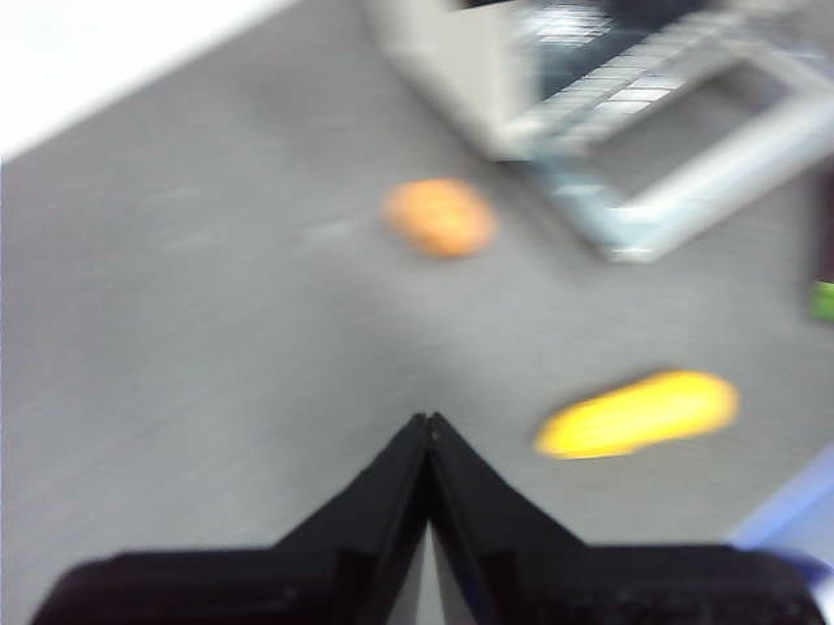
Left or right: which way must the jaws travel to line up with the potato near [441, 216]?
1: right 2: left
1
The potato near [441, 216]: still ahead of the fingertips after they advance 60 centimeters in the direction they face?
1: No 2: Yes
1
